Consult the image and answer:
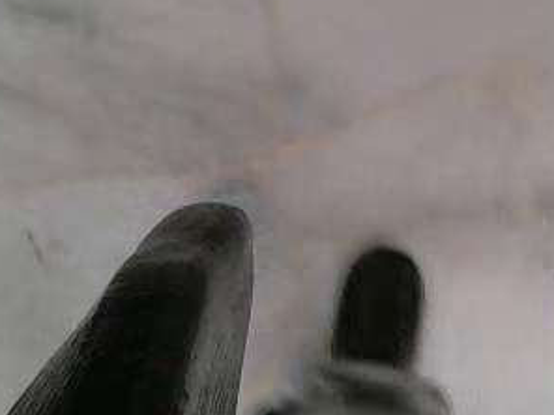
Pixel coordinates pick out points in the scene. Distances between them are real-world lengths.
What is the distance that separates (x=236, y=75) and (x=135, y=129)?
4.17 inches

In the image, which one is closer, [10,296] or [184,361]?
[184,361]

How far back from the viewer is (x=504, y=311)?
66.6cm

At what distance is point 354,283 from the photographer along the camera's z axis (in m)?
0.482

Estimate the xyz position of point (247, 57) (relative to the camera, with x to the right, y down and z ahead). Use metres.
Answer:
(-0.028, -0.140, 0.701)

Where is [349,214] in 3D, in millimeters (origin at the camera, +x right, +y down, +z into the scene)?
(64, 5, 683)

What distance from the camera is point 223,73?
27.65 inches

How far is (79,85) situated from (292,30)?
0.207 metres

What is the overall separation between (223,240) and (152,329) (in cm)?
1.9

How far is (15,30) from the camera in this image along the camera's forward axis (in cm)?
73.7

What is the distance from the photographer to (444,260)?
674 mm

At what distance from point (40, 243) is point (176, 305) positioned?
2.218 ft

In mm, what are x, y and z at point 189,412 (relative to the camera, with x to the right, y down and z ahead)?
(-7, 16, 62)

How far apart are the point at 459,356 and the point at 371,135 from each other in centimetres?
20.9

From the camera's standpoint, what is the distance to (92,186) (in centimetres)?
70.6

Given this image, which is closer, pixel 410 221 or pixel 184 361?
pixel 184 361

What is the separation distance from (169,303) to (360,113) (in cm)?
63.3

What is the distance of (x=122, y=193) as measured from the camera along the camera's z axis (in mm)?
702

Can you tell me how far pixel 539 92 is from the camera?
0.672 meters

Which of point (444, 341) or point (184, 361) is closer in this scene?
point (184, 361)

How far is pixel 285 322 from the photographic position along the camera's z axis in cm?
67.9
